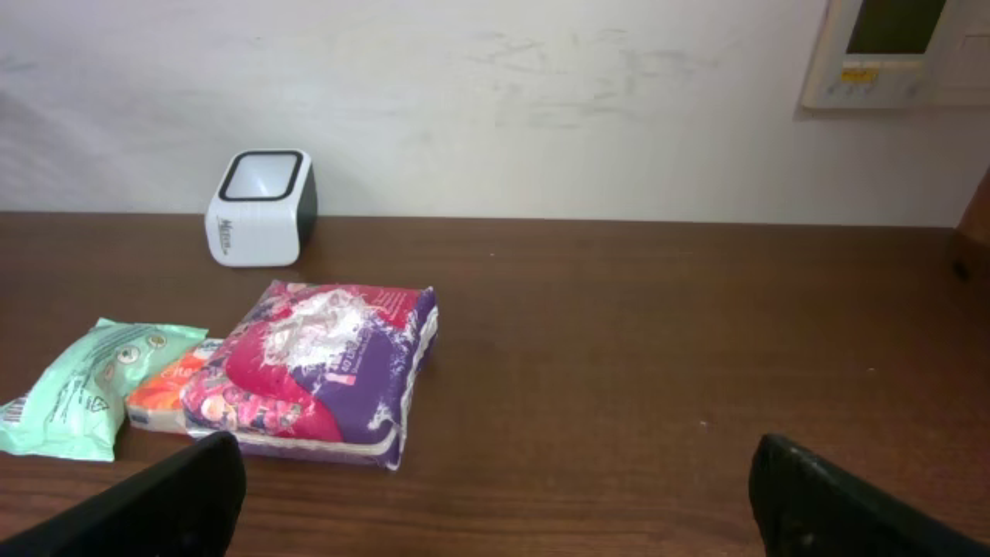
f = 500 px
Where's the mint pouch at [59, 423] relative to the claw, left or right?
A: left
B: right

A

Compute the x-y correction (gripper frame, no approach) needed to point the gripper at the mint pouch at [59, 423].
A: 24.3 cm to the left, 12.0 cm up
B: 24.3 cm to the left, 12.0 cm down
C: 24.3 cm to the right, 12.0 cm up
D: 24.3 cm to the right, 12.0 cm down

B

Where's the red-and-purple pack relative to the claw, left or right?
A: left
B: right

A

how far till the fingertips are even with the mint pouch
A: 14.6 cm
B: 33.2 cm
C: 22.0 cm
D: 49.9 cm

A

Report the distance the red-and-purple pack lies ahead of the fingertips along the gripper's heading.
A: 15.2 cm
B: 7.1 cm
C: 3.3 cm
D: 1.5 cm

A

